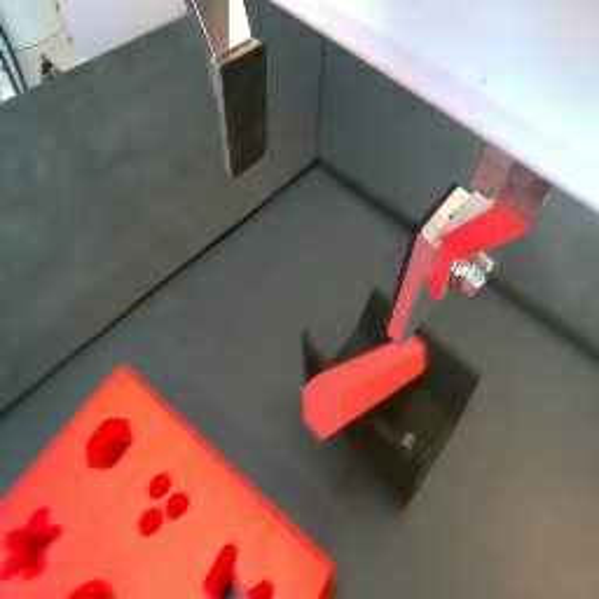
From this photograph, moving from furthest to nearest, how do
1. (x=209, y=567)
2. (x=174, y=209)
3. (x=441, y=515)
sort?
(x=174, y=209)
(x=441, y=515)
(x=209, y=567)

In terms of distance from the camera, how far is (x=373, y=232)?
0.481 metres

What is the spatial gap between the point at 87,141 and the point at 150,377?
0.218m

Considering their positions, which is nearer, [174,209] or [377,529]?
[377,529]

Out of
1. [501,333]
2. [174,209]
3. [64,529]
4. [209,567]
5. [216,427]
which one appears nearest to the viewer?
[209,567]

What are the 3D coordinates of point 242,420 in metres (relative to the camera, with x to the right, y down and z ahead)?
(-0.049, 0.087, 0.360)

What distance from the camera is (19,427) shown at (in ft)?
1.226

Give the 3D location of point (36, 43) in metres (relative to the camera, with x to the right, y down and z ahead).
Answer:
(-0.358, -0.272, 0.508)

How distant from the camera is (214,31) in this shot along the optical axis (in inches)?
5.44

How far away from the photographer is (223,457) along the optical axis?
0.342 m

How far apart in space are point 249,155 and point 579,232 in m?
0.373

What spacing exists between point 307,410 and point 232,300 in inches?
8.39

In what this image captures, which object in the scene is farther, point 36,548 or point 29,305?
point 29,305

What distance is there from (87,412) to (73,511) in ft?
0.211

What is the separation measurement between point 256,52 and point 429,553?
0.294 metres

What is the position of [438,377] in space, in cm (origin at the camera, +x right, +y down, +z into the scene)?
(13.7, 5.3, 34.3)

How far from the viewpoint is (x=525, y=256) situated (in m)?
0.398

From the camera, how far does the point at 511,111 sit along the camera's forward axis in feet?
0.213

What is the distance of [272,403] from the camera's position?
1.202 ft

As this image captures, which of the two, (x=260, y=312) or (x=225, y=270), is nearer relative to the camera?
(x=260, y=312)

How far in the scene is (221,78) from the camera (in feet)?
0.474

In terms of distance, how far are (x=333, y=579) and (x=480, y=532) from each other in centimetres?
12.3

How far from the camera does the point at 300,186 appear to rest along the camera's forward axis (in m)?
0.543
